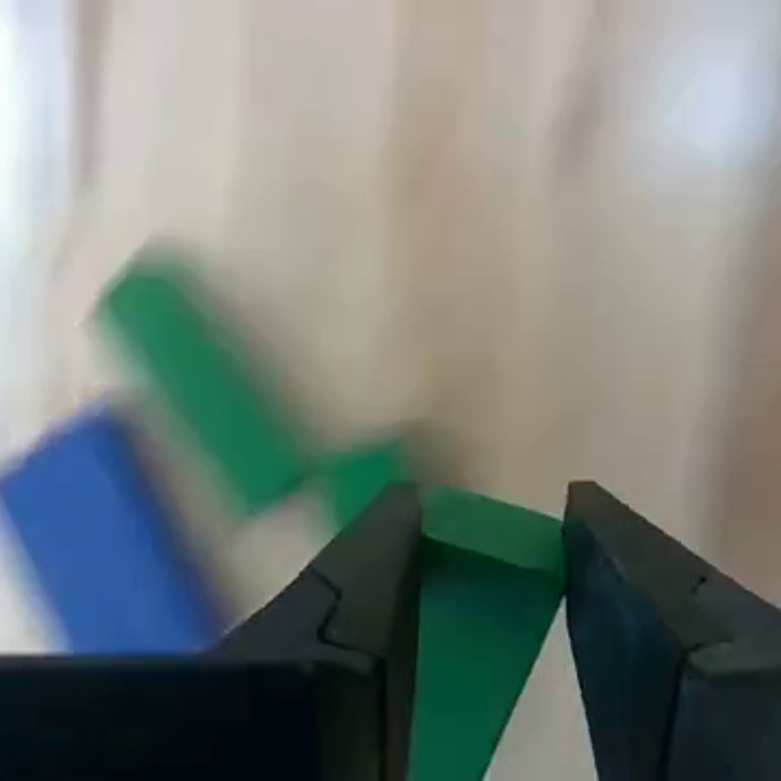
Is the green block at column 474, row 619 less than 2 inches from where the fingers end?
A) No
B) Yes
B
